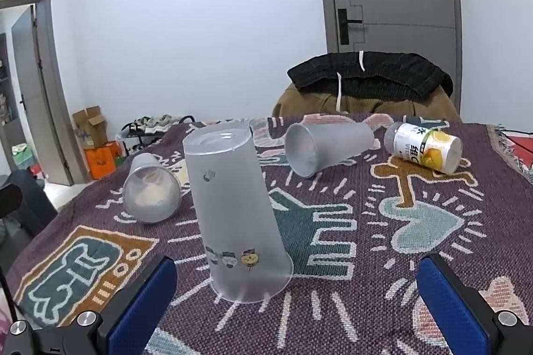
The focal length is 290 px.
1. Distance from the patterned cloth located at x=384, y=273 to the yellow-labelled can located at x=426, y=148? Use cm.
24.0 cm
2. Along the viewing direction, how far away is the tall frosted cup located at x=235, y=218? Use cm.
22.0 cm
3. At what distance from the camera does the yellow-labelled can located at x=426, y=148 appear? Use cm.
41.7 cm
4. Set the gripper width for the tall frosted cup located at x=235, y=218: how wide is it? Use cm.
6.4 cm
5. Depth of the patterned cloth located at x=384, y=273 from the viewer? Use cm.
26.1 cm
